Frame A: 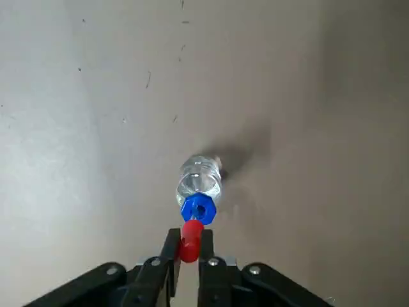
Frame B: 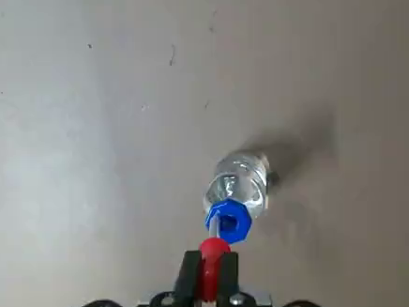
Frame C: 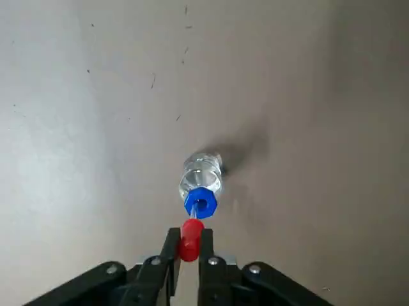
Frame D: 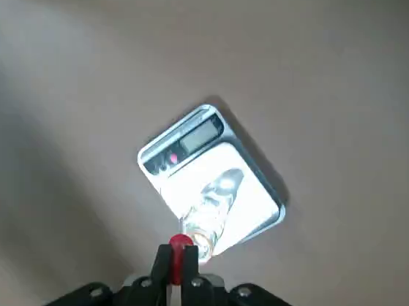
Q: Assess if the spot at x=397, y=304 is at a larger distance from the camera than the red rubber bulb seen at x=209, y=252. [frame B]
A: Yes.
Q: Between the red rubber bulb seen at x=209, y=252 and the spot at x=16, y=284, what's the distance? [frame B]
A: ~41.6 centimeters.
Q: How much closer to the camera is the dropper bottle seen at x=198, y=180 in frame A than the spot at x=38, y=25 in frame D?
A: 13.9 centimeters.
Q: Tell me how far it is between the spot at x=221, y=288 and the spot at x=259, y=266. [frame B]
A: ~30.9 centimeters.
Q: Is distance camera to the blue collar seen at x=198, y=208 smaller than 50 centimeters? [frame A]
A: Yes.
